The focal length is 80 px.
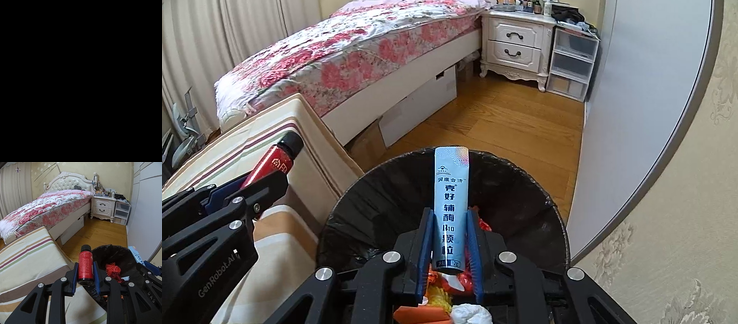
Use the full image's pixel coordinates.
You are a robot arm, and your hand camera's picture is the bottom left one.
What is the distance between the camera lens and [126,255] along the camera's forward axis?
0.297 m

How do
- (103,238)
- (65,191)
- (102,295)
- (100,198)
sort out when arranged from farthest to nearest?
(65,191), (100,198), (103,238), (102,295)

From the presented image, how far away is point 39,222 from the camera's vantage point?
586 millimetres

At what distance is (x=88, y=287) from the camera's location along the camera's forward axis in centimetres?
22.0

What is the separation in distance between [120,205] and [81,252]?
1.684m

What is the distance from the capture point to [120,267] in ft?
1.062

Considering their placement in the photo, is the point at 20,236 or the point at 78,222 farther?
the point at 78,222

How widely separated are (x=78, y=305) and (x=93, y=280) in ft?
0.230

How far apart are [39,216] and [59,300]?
0.687 metres

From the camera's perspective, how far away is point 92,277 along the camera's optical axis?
93 mm

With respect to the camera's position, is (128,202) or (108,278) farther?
(128,202)

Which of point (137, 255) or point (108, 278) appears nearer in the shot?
point (108, 278)

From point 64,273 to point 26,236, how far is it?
0.261 m

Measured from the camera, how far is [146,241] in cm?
44.5

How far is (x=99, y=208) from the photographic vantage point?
59.47 inches

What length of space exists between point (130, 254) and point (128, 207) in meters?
1.490

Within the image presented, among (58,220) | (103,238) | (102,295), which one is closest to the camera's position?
(102,295)

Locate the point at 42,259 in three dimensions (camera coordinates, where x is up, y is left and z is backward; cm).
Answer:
(-4.4, 10.5, -18.8)

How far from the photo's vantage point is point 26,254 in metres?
0.203

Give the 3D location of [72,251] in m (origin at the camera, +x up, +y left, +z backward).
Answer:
(-0.122, 0.118, -1.050)

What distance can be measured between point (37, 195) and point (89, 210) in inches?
97.24

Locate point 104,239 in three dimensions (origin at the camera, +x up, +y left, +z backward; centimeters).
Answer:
(6.5, -38.1, -121.4)

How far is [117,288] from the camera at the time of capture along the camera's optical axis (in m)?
0.057
